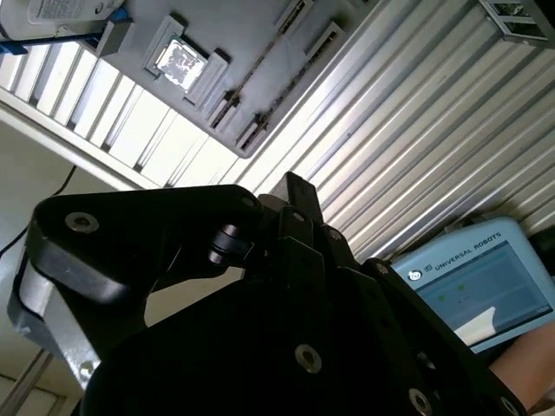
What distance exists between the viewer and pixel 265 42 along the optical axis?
311 millimetres

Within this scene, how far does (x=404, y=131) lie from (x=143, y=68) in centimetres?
26.6

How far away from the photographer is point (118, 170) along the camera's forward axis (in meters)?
0.389

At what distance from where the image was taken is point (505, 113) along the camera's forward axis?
1.135ft

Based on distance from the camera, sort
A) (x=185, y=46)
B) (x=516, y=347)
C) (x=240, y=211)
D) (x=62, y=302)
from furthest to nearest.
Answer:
(x=516, y=347)
(x=185, y=46)
(x=240, y=211)
(x=62, y=302)

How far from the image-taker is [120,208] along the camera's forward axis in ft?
0.272

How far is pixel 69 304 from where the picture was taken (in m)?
0.066

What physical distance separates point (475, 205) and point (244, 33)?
1.057 ft

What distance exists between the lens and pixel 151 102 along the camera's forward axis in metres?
0.348

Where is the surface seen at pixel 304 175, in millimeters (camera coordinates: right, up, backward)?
(32, 36, -389)

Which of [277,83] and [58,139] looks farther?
[58,139]

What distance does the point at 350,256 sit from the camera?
11.7 centimetres

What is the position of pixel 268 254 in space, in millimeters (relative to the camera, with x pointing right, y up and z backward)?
(-2, -14, -101)

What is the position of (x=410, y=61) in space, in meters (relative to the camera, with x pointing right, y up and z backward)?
(0.127, 0.139, -0.322)

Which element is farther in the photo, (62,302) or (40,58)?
(40,58)

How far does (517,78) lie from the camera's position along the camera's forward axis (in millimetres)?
328

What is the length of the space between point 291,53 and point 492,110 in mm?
211

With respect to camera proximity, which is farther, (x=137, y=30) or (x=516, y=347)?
(x=516, y=347)

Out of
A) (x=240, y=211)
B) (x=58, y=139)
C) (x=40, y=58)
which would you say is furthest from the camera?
(x=58, y=139)

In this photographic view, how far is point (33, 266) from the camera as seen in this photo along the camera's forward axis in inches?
2.73

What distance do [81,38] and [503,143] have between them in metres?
0.413

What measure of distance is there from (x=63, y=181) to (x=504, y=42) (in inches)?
19.34

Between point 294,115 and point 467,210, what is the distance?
9.37 inches
